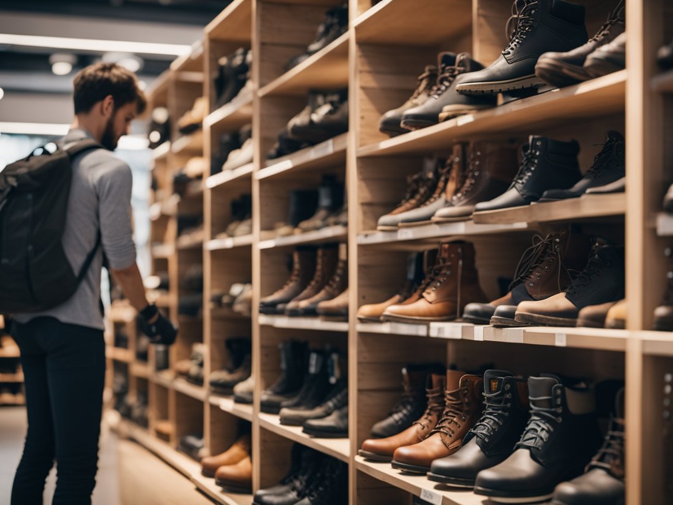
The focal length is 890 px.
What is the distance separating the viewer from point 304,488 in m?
3.42

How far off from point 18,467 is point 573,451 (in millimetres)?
1723

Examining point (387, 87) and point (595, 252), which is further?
point (387, 87)

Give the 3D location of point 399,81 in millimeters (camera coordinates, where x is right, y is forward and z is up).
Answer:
(234, 3278, 635)

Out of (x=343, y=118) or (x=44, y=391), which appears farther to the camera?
(x=343, y=118)

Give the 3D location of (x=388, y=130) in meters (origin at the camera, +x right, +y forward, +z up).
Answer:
(0.17, 2.93, 0.40)

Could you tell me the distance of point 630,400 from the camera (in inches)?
71.6

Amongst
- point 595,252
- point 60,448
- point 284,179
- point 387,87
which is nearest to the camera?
point 595,252

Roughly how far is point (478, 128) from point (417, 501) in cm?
117

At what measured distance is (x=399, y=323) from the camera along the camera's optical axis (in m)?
2.81

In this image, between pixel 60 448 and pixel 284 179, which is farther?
pixel 284 179

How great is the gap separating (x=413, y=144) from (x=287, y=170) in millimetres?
1114

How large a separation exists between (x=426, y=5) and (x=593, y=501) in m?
1.73

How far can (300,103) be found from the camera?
169 inches

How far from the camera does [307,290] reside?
3743 mm

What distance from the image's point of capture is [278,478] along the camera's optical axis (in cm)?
401

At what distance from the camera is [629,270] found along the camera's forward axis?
182 centimetres

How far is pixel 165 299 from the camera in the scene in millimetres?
6000

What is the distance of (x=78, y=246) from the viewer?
2.77m

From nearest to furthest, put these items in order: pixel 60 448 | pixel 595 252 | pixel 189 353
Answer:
pixel 595 252, pixel 60 448, pixel 189 353

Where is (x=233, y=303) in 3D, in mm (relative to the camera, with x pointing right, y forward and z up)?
(-525, 4531, -259)

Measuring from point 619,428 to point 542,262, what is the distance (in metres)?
0.51

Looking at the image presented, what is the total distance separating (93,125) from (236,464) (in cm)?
183
